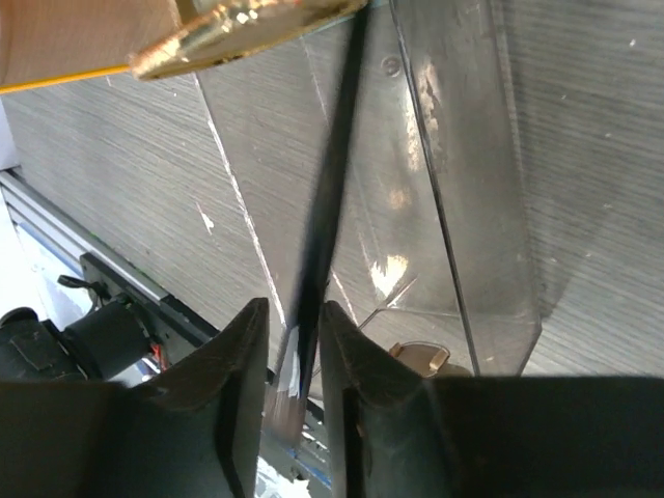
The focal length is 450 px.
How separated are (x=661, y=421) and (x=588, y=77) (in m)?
0.136

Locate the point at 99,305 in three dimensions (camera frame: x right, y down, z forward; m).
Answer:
(-0.249, 0.060, 0.460)

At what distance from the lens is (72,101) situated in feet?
1.130

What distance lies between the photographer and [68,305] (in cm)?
57.2

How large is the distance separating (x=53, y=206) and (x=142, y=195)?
0.213 meters

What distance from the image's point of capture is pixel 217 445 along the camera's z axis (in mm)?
67

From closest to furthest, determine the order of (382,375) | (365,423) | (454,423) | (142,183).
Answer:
(454,423) < (365,423) < (382,375) < (142,183)

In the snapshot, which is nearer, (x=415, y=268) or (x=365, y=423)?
(x=365, y=423)

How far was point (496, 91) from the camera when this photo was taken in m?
0.158

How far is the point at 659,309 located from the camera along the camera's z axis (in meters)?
0.157

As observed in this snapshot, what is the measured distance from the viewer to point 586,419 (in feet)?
0.110

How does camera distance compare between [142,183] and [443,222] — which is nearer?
[443,222]

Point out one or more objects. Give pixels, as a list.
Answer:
- open clear drawer [447, 208]
- slim black brush handle [333, 176]

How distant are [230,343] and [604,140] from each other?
12.9 centimetres

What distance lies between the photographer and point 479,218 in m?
0.181

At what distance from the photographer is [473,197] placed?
0.179 m

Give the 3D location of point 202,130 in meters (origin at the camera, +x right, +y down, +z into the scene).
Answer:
(-0.077, -0.070, 0.262)

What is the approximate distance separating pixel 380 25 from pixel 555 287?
12.0 centimetres
